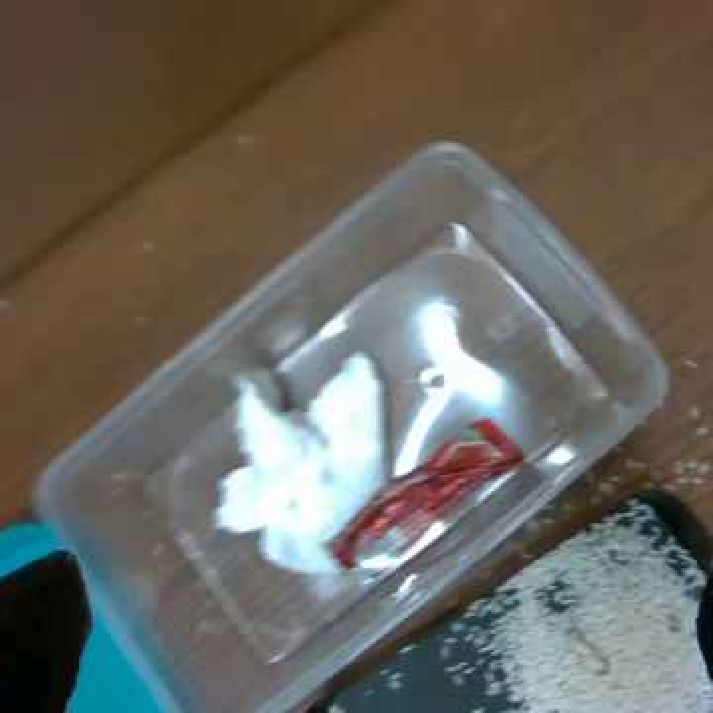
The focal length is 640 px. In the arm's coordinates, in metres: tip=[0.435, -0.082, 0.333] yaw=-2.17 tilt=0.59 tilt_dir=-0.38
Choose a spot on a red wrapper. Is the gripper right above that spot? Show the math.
Red wrapper: at (472, 458)
Going straight down, the gripper lands at: (464, 482)
Offset right in the image ≈ 0.006 m
Offset up in the image ≈ 0.015 m
Image right, in the arm's axes = (cos(yaw), sin(yaw)) = (cos(-2.17), sin(-2.17)) = (-0.564, -0.826)
Image up, in the arm's axes = (-sin(yaw), cos(yaw)) = (0.826, -0.564)
Move = offset right * image right + offset up * image up = 0.006 * (-0.564, -0.826) + 0.015 * (0.826, -0.564) = (0.009, -0.013) m
New position = tip + move = (0.435, -0.082) + (0.009, -0.013) = (0.444, -0.095) m
Length of the move = sqrt(0.009^2 + (-0.013)^2) = 0.016 m
Lined up (within 0.02 m)? 0.016 < 0.02, so yes
